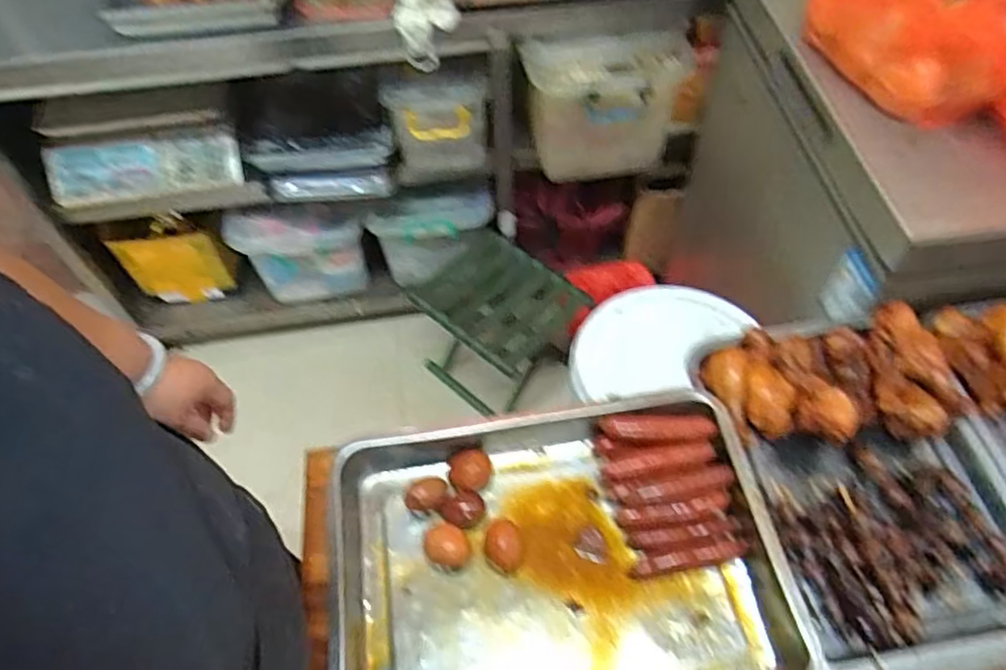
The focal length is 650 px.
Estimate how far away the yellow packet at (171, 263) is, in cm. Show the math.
Endpoints: (125, 272), (235, 259)
Real size ≈ 25.4 cm
Size in pixels = √((235 − 125)² + (272 − 259)²) = 111 px
Distance from the camera = focal length × real size ÷ size in pixels = 650 × 25.4 ÷ 111 = 148.7 cm
